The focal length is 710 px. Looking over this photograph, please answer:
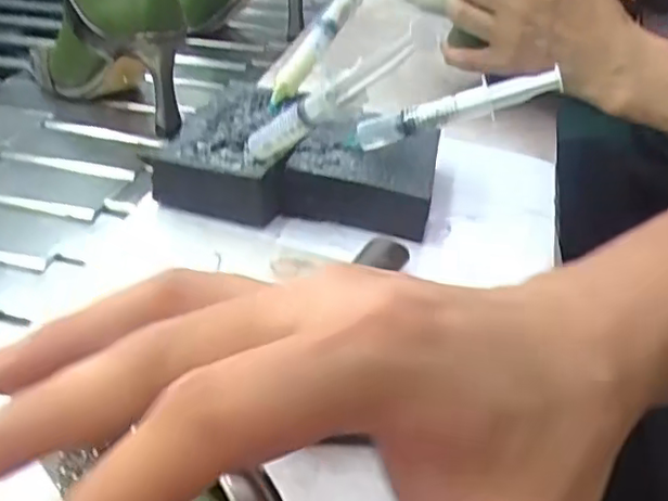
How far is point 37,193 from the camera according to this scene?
558 millimetres

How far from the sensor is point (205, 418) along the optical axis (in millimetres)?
140

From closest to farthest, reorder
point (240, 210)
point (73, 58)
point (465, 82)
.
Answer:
point (240, 210) → point (465, 82) → point (73, 58)

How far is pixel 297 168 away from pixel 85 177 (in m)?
0.247

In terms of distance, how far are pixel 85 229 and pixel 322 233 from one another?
20.8 centimetres

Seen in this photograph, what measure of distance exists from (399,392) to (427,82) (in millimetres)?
501

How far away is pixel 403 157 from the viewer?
431 mm

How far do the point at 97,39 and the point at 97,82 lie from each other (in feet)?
0.203

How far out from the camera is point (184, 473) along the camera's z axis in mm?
138

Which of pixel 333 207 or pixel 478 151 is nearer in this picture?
pixel 333 207

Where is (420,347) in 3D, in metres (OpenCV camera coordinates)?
(0.019, 0.021, 0.155)

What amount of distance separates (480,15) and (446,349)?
43.5cm

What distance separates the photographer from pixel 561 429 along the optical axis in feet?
0.560

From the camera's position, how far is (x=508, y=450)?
162mm

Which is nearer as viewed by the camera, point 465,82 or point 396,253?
point 396,253

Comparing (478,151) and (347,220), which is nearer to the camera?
(347,220)

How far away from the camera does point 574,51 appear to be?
511mm

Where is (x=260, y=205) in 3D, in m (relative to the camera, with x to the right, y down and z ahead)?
(-0.043, -0.026, 0.412)

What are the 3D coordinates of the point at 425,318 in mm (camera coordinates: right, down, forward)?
(21, 15, 160)

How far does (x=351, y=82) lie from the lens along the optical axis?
1.152ft

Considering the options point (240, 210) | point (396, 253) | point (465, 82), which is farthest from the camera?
point (465, 82)

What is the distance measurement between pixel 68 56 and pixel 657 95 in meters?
0.511

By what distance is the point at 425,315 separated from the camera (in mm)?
160
